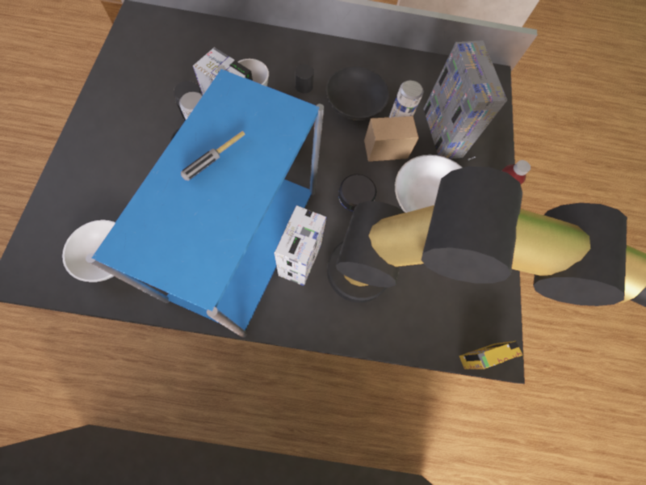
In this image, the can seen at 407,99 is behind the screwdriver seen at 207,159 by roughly twenty-nine centimetres.
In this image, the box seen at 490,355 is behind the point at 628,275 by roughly twenty centimetres.
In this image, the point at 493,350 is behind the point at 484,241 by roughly twenty-seven centimetres.
